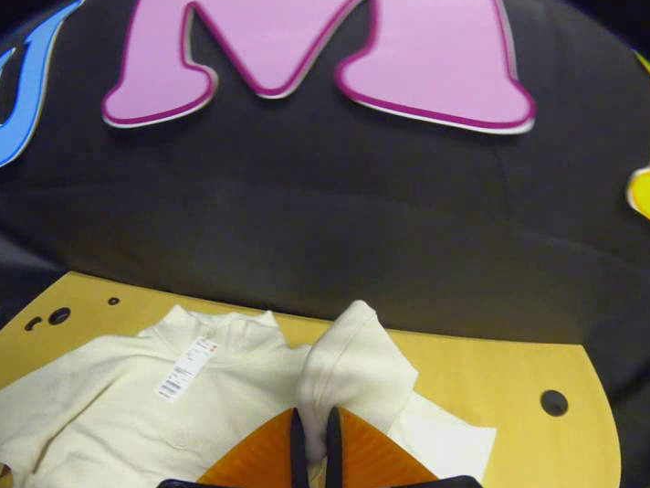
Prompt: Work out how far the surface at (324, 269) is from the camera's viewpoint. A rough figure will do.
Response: 33 cm

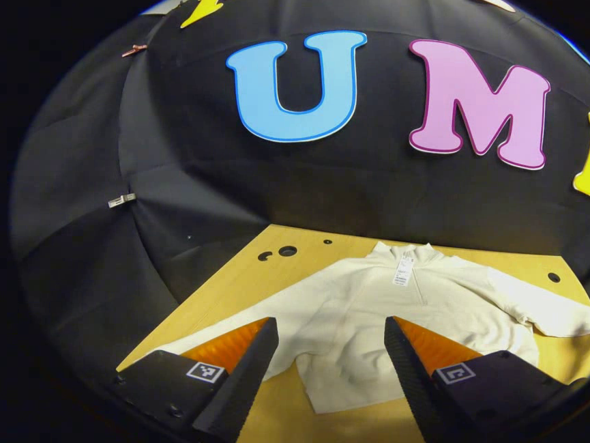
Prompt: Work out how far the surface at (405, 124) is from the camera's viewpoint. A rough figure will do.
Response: 36 cm

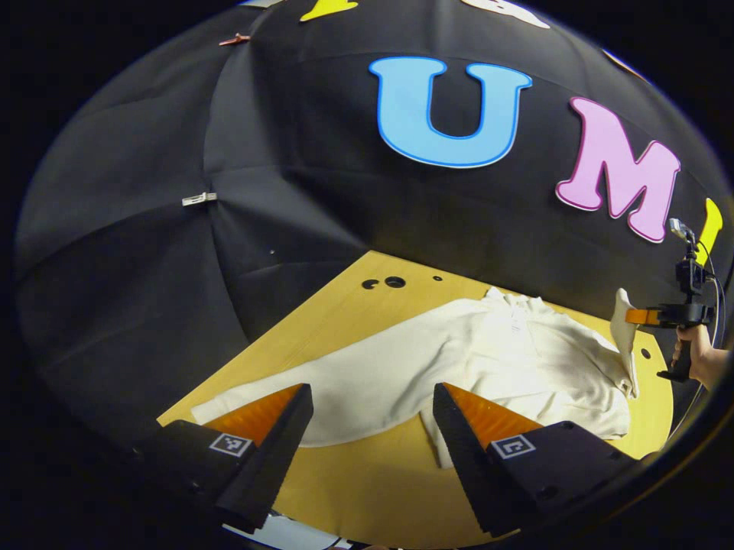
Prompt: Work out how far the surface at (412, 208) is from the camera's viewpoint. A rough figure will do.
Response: 57 cm

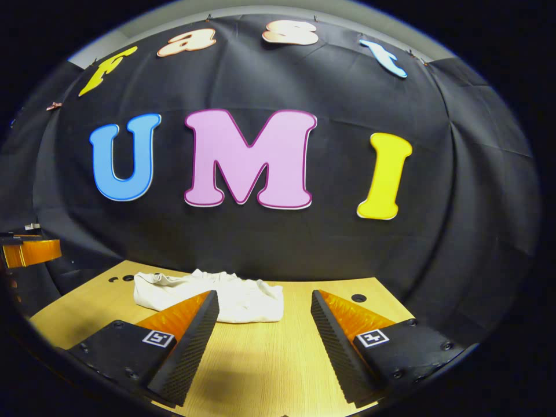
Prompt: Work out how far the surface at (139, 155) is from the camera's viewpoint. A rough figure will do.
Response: 42 cm

